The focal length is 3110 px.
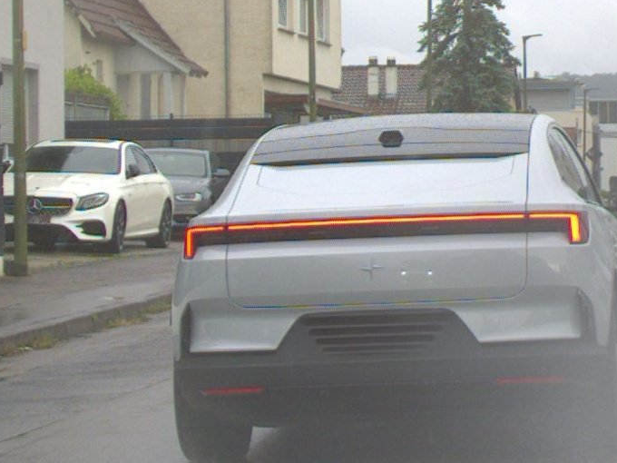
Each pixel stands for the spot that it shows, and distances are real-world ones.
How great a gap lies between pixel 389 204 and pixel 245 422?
1.06m

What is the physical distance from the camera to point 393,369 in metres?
12.7

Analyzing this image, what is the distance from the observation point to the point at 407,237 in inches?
499

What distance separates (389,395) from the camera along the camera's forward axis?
41.5ft

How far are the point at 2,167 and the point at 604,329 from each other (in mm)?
19084

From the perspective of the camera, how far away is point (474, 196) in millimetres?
12973

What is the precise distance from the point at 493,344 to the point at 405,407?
439 millimetres

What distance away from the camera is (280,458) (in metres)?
12.8

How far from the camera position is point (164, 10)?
68365mm

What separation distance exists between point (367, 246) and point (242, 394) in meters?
0.79

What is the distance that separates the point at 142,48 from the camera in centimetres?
6406

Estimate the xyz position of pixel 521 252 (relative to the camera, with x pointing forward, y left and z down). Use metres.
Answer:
(12.64, -0.86, 0.09)

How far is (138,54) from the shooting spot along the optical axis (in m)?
63.8

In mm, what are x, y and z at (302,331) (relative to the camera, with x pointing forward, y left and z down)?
(12741, 25, 408)

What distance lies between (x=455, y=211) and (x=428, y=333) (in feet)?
1.74

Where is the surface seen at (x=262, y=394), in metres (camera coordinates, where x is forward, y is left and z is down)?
(12.72, 0.18, 0.66)

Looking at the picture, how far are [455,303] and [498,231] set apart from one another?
0.35 metres

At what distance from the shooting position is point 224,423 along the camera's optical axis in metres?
12.7
